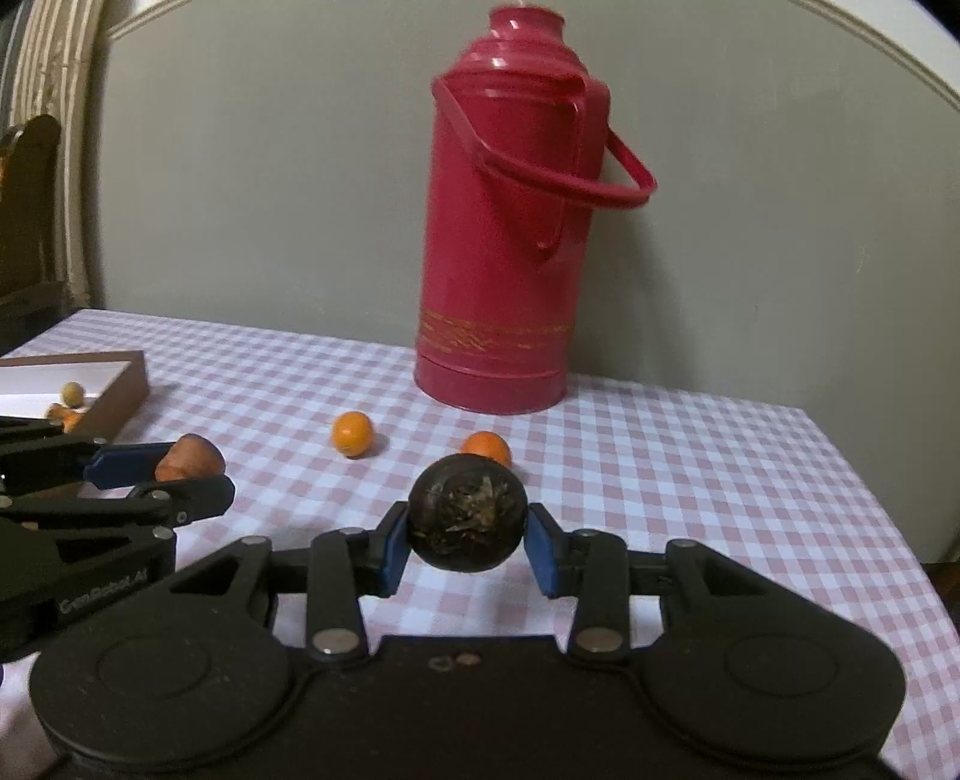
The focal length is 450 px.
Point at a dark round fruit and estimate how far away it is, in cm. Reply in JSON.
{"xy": [468, 504], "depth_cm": 12.6}
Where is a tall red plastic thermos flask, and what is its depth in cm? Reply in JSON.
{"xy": [521, 134], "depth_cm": 28.6}
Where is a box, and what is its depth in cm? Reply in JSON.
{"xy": [114, 383], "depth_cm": 28.6}
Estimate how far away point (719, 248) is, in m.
0.42
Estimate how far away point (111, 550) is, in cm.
9.0
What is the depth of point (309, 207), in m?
0.49
